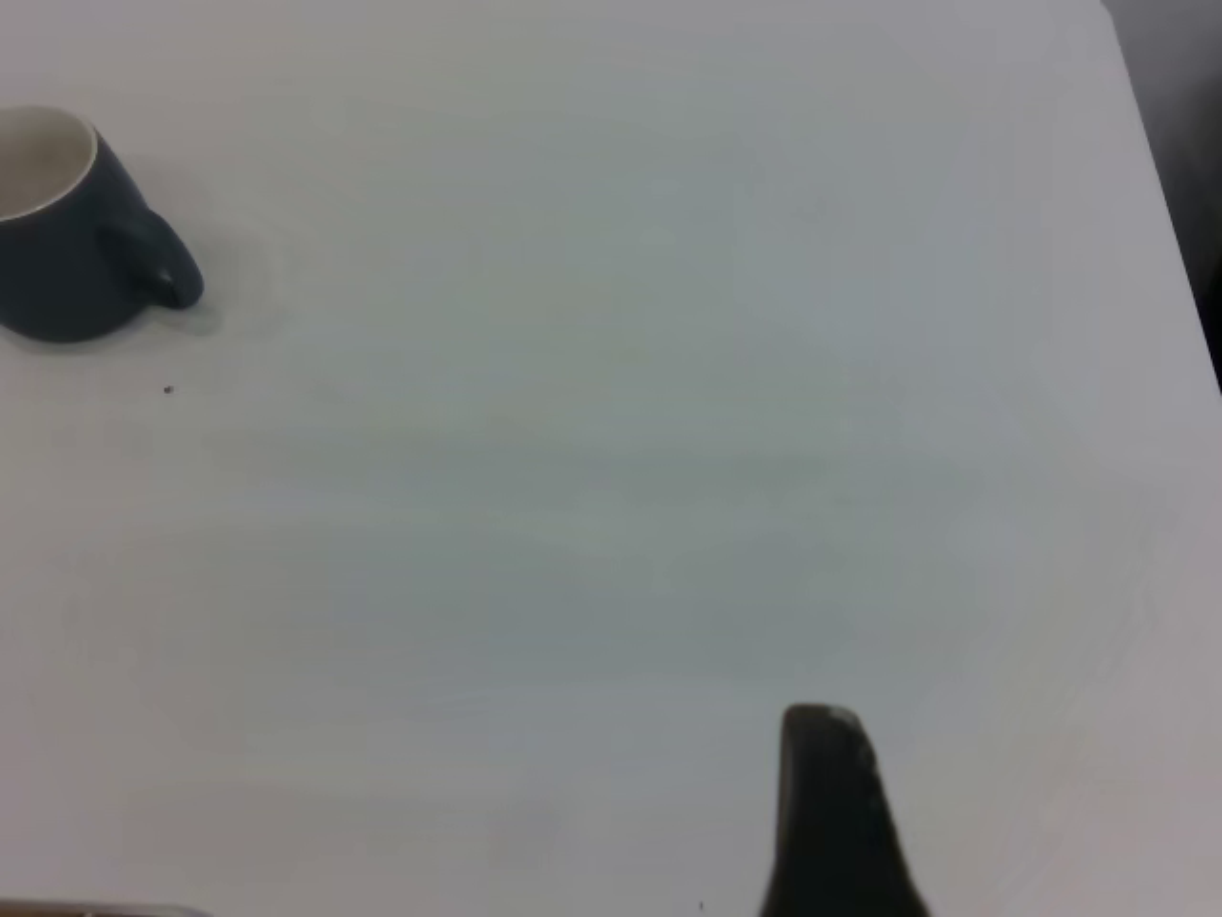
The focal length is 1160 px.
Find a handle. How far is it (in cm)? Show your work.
Pixel: (142, 247)
Edge pixels: (120, 218), (186, 306)
Span in pixels = sqrt((186 - 120)^2 + (306 - 218)^2) = 110 px
Physical span ≈ 5.4 cm
Distance = focal length * physical span / span in pixels = 1160 * 5.4 / 110 = 56.9 cm
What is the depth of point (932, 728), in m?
0.477
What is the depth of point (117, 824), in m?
0.463
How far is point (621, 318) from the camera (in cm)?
59.3
